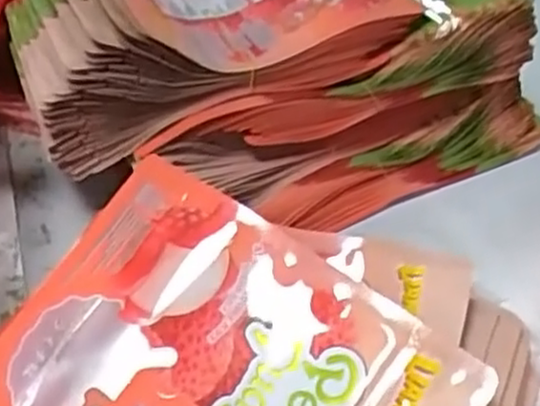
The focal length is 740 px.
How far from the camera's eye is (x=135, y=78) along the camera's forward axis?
437 millimetres

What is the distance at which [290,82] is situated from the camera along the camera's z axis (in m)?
0.48

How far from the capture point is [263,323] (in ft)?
1.18

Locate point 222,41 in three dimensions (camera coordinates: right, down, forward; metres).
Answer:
(-0.031, -0.107, 0.485)

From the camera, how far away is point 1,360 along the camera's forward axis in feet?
1.27

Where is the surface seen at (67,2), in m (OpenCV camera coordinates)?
(-0.128, -0.126, 0.461)

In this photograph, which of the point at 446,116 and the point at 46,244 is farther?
the point at 446,116

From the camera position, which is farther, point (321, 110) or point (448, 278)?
point (321, 110)

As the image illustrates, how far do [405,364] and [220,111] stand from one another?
20.4 centimetres

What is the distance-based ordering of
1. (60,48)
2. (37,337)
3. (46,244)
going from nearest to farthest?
(37,337) → (60,48) → (46,244)

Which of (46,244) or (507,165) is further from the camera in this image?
(507,165)

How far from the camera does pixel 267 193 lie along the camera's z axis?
0.49 m

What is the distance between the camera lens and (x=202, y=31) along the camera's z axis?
49.8 cm

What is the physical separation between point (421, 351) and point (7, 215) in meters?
0.30

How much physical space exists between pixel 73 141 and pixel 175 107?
0.07m

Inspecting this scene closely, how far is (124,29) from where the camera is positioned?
1.392ft

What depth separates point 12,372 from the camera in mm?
377

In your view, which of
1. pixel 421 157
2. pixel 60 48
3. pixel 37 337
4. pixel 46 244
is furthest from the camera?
pixel 421 157

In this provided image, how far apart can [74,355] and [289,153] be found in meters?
0.20

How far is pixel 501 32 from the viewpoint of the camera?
0.51m

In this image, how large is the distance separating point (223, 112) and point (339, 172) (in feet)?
0.30

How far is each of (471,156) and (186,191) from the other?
0.840ft

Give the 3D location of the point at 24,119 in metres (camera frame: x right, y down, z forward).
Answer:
(-0.187, -0.063, 0.558)
